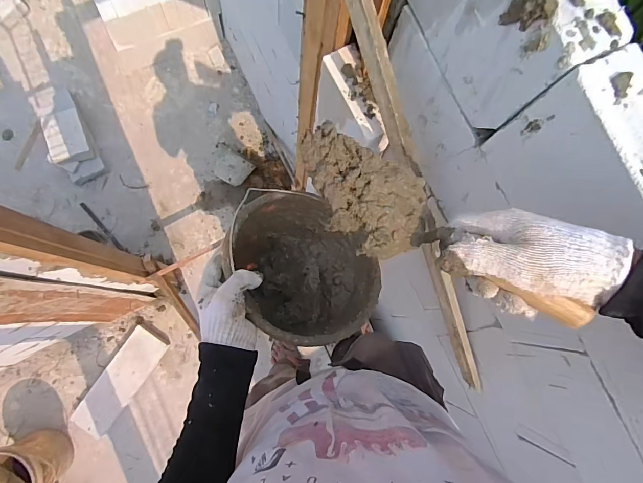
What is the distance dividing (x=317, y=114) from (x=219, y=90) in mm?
1482

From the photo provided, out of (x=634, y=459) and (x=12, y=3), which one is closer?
(x=634, y=459)

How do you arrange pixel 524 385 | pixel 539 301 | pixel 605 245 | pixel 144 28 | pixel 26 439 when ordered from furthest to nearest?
pixel 144 28
pixel 26 439
pixel 524 385
pixel 539 301
pixel 605 245

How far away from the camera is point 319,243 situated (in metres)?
0.684

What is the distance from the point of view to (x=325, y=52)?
83.6 cm

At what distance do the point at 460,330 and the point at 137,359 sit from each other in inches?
63.68

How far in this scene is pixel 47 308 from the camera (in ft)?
4.320

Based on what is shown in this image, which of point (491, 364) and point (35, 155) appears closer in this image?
point (491, 364)

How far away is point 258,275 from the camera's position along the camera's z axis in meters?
0.521

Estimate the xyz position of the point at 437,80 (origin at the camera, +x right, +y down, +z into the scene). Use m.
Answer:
(0.179, -0.249, 0.631)

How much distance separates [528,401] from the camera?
826mm

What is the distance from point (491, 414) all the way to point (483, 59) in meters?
0.876

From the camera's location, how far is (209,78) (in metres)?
2.228

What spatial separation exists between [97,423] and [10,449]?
0.389 m

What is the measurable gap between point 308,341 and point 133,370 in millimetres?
1691

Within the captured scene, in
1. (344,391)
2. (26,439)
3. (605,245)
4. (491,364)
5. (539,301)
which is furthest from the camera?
(26,439)

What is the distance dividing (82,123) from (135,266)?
41.64 inches

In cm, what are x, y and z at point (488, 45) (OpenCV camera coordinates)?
(20.6, -24.1, 50.9)

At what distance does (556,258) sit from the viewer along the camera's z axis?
1.061ft

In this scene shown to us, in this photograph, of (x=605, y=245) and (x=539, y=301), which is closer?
(x=605, y=245)

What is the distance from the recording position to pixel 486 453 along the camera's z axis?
1.102 metres

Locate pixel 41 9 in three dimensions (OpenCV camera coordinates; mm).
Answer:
(-1562, -1281, 2140)

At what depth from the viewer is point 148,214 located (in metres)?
2.159
